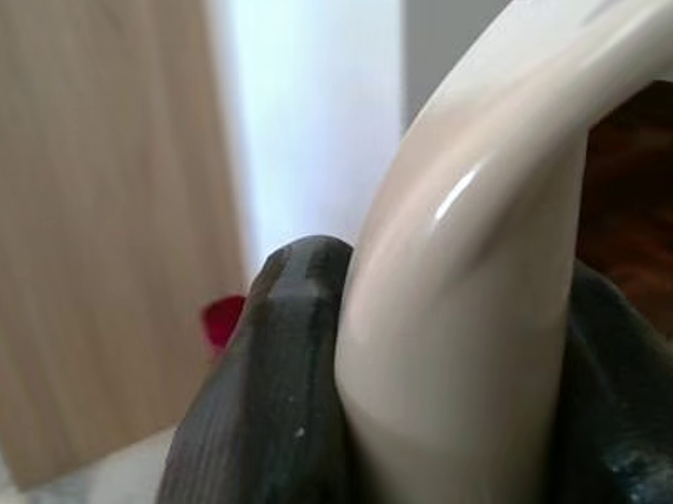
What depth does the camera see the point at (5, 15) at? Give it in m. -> Approximately 0.826 m.
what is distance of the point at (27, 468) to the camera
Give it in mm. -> Approximately 1033 mm.
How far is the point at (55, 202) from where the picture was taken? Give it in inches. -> Approximately 35.8 in.
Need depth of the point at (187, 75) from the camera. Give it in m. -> Approximately 0.943 m.
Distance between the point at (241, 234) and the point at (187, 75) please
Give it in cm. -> Approximately 25.4 cm.
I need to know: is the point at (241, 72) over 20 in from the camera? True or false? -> True.
